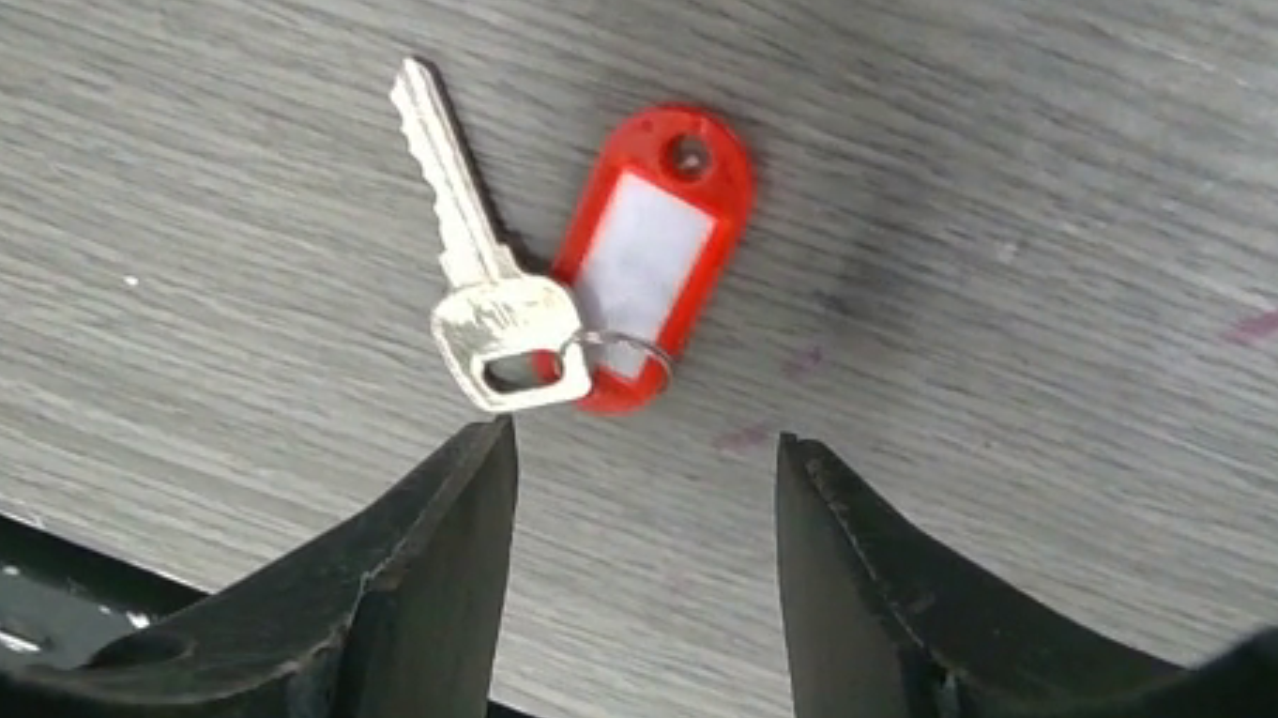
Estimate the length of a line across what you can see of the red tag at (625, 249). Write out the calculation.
Actual size ≈ 2.2 cm
Opposite edges: (572, 222), (711, 292)
Apparent size = √((711 − 572)² + (292 − 222)²) = 156 px
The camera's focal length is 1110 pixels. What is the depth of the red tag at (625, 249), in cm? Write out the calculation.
Distance from the camera = focal length × actual size / apparent size = 1110 × 2.2 / 156 = 15.7 cm
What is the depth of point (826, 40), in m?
0.143
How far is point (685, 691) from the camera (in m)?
0.191
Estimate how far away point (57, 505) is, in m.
0.198
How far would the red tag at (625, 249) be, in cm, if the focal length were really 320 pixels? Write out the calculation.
Distance from the camera = focal length × actual size / apparent size = 320 × 2.2 / 156 = 4.5 cm
